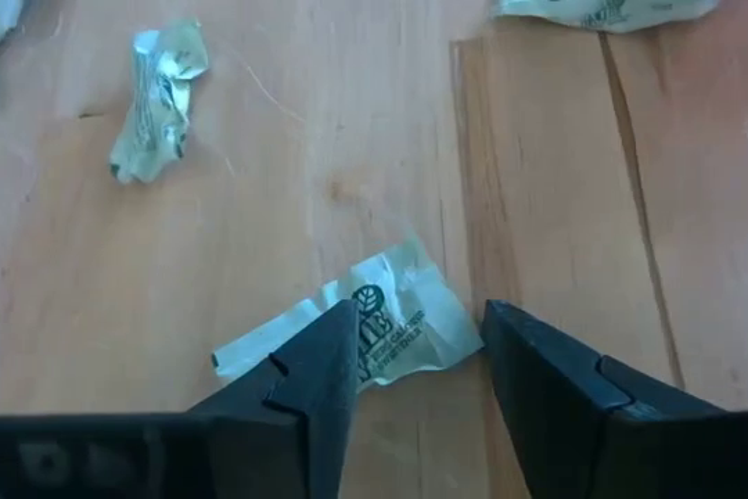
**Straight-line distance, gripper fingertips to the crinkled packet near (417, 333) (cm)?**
0.5 cm

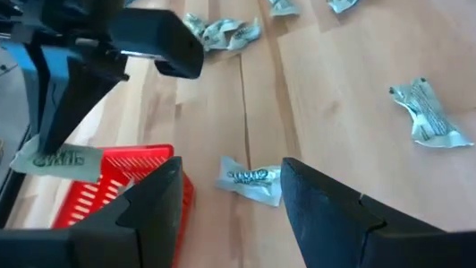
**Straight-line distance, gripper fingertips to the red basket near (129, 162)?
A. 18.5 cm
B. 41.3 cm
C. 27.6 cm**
A

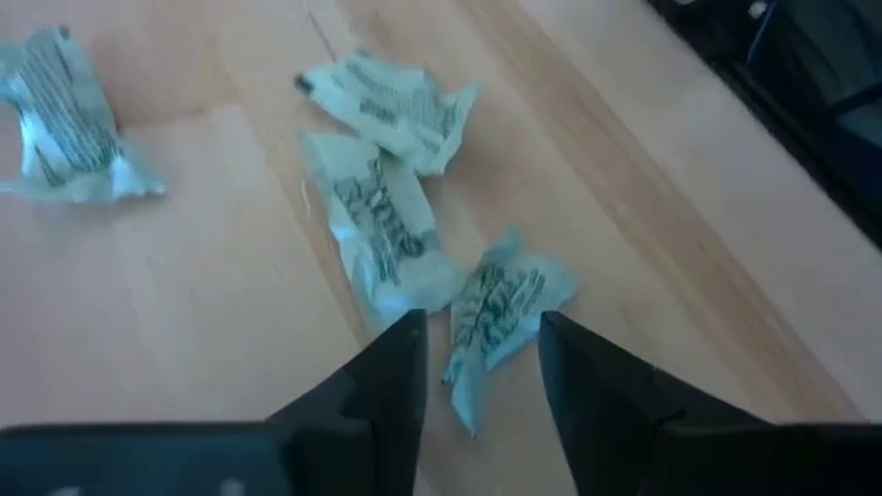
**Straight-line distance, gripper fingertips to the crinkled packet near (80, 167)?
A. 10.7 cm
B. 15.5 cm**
A

